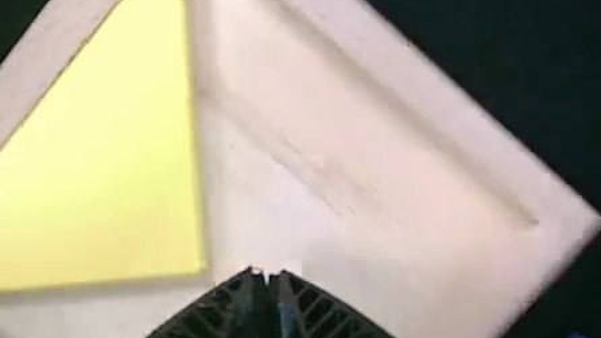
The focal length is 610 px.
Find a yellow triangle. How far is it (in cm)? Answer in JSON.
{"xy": [88, 197], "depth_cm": 13.7}
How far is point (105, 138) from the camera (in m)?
0.136
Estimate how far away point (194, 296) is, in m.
0.143
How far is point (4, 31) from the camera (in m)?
0.134
